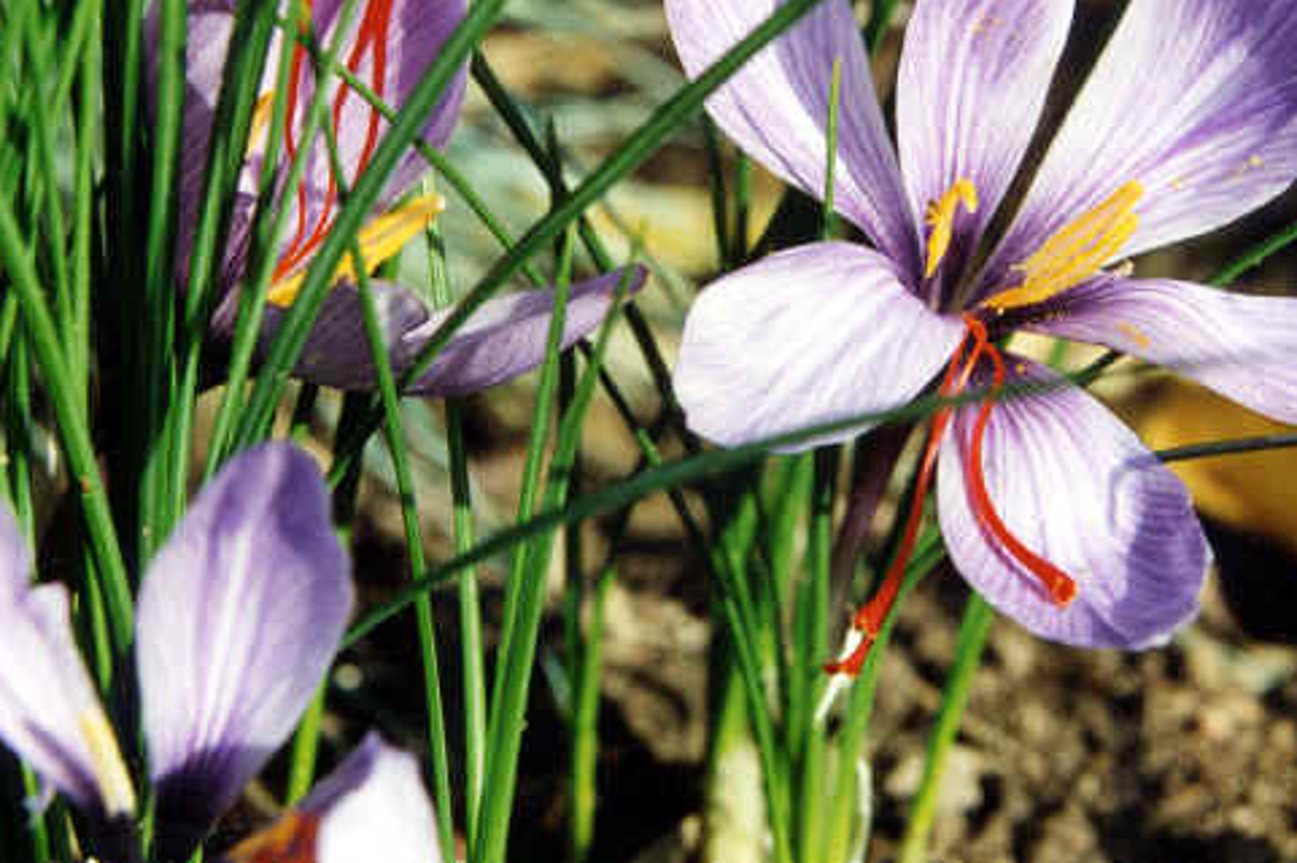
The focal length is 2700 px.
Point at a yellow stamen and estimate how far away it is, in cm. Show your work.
Location: (370, 244)
Endpoints: (268, 300), (443, 200)
Size in pixels = sqrt((443 - 268)**2 + (300 - 200)**2) = 202 px
Physical size ~ 1.6 cm
Depth = focal length * physical size / size in pixels = 2700 * 1.6 / 202 = 21.4 cm
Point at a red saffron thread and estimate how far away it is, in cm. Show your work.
Location: (974, 494)
Endpoints: (856, 675), (988, 333)
Size in pixels = sqrt((988 - 856)**2 + (675 - 333)**2) = 367 px
Physical size ~ 2.9 cm
Depth = focal length * physical size / size in pixels = 2700 * 2.9 / 367 = 21.3 cm
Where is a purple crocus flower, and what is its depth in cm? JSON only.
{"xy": [1071, 238], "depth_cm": 22.1}
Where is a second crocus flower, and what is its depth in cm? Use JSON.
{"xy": [346, 155], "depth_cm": 21.4}
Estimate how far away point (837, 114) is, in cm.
20.9
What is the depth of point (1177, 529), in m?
0.197
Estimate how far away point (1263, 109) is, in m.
0.217
